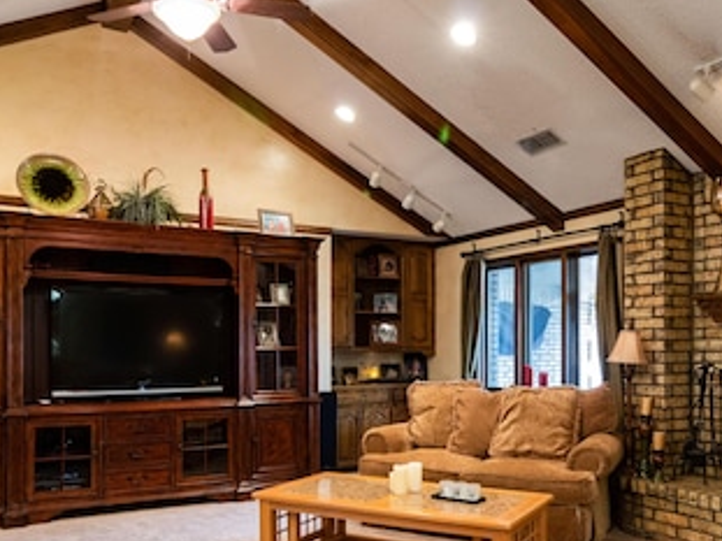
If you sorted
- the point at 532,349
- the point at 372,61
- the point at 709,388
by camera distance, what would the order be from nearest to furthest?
the point at 709,388
the point at 372,61
the point at 532,349

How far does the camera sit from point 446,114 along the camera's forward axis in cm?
525

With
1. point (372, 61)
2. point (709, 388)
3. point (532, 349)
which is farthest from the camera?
point (532, 349)

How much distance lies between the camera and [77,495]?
494cm

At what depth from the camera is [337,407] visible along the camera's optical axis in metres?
6.48

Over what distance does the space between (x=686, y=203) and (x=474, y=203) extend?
80.8 inches

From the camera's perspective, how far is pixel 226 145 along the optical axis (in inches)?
247

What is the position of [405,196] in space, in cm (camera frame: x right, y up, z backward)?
(44, 67, -658)

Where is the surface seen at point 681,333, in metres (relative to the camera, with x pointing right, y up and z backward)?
(2.16, -0.42, -4.41)

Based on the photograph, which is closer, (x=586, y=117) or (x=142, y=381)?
(x=586, y=117)

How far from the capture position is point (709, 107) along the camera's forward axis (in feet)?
13.2

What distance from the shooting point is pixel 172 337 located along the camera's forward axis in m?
5.51

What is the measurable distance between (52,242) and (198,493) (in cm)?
212

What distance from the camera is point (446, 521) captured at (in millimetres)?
2958

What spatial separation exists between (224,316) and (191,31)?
268 centimetres

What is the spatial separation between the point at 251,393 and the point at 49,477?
1.54m

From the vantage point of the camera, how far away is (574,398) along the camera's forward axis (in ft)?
14.2

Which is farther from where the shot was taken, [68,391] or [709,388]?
[68,391]

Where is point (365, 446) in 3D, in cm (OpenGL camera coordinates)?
(4, -125, -474)

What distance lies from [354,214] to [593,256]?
2.33 metres

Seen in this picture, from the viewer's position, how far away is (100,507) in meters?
5.09

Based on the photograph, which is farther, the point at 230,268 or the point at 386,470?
the point at 230,268

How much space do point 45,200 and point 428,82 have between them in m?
2.94
